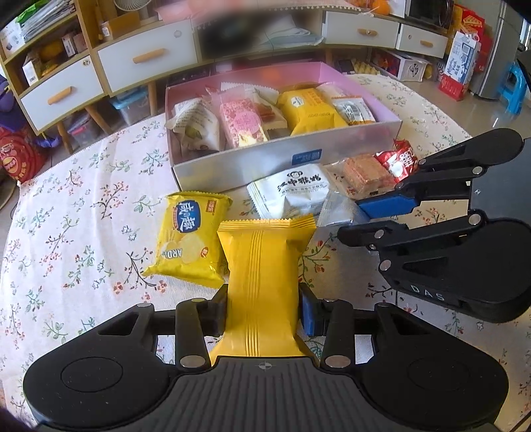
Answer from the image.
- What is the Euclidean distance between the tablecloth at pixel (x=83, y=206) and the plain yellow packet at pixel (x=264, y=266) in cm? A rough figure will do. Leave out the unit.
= 26
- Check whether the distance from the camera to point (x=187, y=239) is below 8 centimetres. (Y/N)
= N
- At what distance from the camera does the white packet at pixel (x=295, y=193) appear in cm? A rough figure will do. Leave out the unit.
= 21
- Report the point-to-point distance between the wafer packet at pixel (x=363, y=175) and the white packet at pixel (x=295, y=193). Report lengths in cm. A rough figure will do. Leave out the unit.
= 7
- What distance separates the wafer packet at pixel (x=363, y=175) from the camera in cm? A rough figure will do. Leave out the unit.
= 22
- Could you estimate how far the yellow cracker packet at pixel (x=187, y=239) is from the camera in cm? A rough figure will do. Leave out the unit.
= 19
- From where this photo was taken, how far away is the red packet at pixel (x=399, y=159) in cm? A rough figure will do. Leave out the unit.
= 22
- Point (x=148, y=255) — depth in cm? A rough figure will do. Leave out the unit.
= 21
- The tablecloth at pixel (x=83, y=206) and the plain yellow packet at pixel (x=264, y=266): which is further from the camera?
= tablecloth
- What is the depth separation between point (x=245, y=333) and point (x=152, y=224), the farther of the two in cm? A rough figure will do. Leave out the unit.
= 11
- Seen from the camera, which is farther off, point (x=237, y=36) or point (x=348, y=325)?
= point (x=237, y=36)
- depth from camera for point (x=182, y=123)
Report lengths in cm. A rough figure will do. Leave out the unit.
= 23
